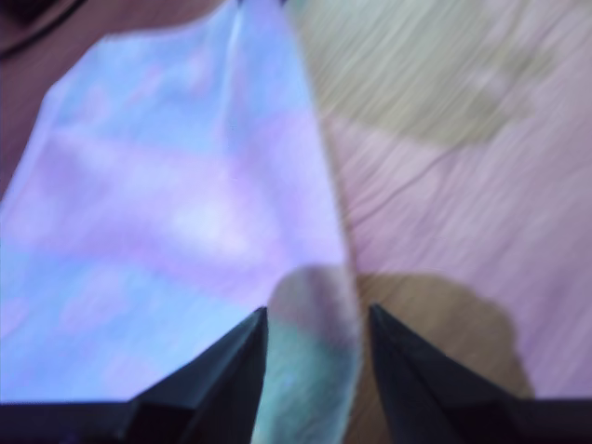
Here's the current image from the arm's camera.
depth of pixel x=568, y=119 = 7.2 inches
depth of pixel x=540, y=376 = 5.7 inches
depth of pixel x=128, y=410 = 2.3 inches
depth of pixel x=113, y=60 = 11.4 inches
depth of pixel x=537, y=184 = 6.9 inches
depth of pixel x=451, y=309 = 6.4 inches
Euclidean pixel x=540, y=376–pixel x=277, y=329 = 3.8 inches
